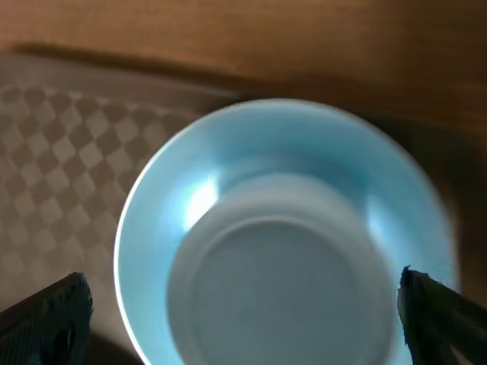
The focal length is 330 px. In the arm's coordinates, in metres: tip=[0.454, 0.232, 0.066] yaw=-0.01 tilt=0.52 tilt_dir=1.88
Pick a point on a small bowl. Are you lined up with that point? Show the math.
Small bowl: pixel (283, 243)
Going straight down, the gripper lands at: (260, 262)
Offset right in the image ≈ 0.011 m
Offset up in the image ≈ 0.009 m
Image right, in the arm's axes = (cos(yaw), sin(yaw)) = (cos(-0.01), sin(-0.01)) = (1.000, -0.010)
Image up, in the arm's axes = (-sin(yaw), cos(yaw)) = (0.010, 1.000)
Move = offset right * image right + offset up * image up = 0.011 * (1.000, -0.010) + 0.009 * (0.010, 1.000) = (0.011, 0.009) m
Goal = tip + move = (0.454, 0.232) + (0.011, 0.009) = (0.465, 0.241) m
Distance to move = sqrt(0.011^2 + 0.009^2) = 0.014 m
Lined up (within 0.02 m)? 0.014 < 0.02, so yes
